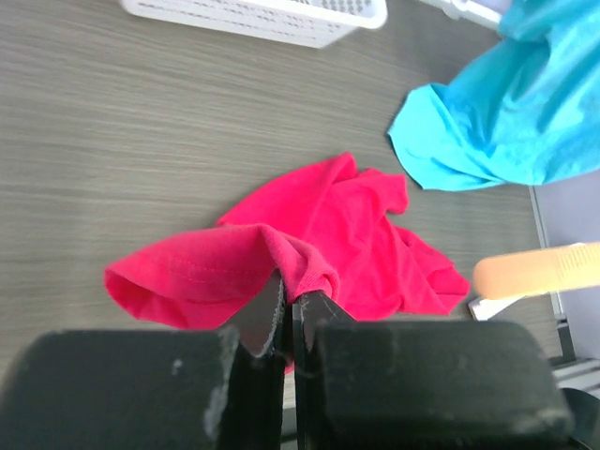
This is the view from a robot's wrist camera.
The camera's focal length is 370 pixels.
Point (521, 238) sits 68.2 cm from the camera.
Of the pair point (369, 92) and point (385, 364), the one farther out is point (369, 92).
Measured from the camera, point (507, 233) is 66.3 cm away.
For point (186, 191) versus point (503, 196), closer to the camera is point (186, 191).
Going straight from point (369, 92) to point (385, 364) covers 60.2 cm.
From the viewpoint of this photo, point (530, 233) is 69.8 cm away.
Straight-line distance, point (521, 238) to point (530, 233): 3.2 cm.
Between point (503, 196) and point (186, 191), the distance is 57.9 cm.
